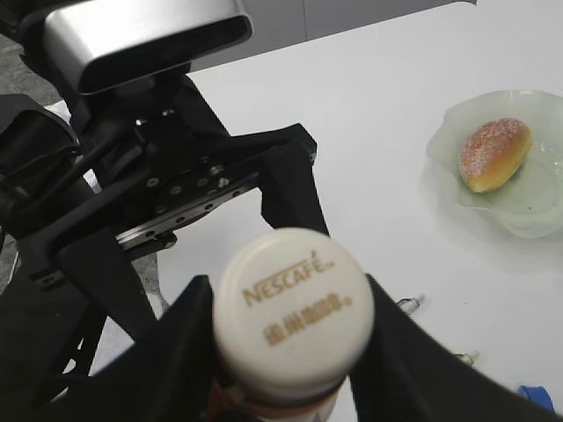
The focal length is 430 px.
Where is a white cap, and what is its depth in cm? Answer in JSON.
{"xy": [293, 302], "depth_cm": 8.5}
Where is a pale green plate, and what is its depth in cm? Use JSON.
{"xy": [528, 220], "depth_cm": 51.6}
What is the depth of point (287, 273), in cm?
8.8
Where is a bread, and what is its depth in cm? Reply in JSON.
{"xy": [494, 155], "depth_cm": 53.0}
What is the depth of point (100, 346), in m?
0.567
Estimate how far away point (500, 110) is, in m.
0.586
